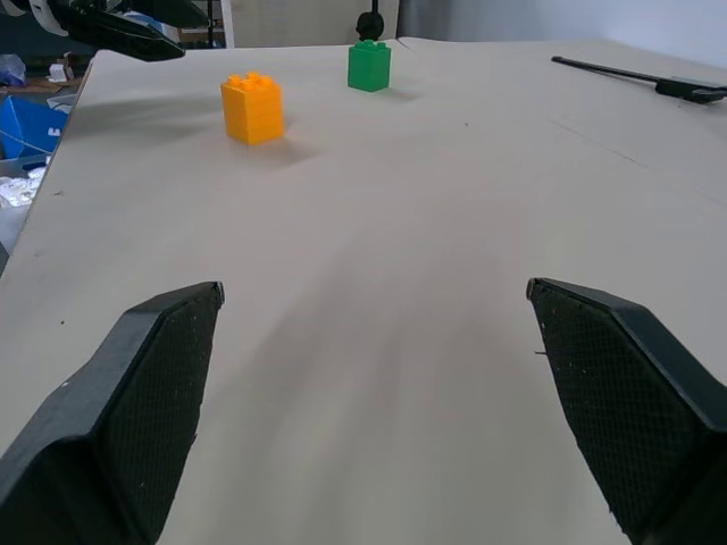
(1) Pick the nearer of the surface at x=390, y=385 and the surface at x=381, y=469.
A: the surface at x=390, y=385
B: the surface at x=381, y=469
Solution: B
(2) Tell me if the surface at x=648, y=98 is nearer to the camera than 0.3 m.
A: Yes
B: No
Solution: B
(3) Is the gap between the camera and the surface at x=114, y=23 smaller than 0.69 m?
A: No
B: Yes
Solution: B
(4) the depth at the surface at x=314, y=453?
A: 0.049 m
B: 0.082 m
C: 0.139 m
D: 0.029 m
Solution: C
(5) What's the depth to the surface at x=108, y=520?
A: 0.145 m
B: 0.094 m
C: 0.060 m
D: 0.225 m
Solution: C
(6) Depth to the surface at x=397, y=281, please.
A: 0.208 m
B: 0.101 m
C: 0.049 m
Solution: A
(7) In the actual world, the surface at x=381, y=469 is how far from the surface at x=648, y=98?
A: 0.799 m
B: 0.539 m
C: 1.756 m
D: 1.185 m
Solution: B
